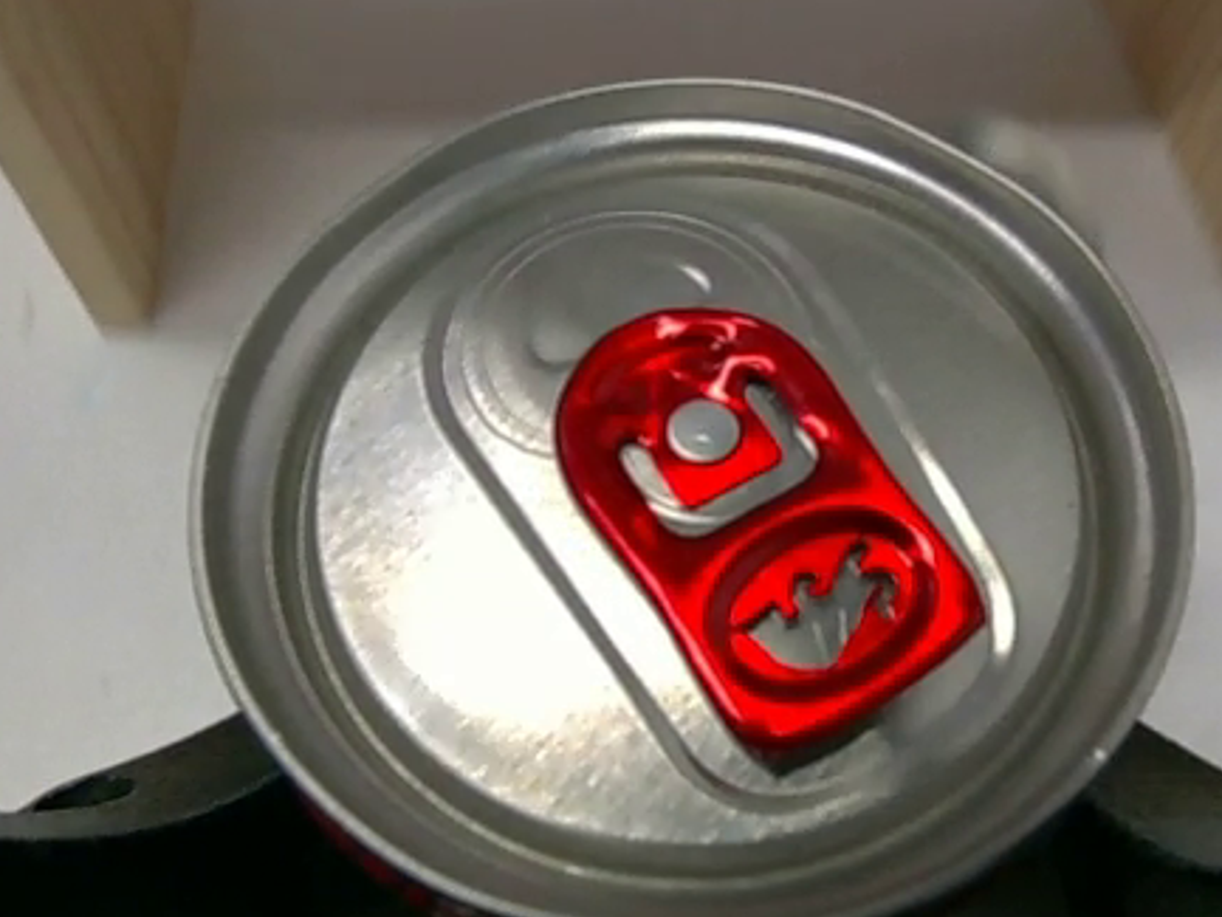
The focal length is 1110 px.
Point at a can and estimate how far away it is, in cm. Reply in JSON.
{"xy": [692, 481], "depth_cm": 8.1}
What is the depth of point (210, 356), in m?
0.333
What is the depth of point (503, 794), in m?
0.073
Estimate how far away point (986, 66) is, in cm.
45.4
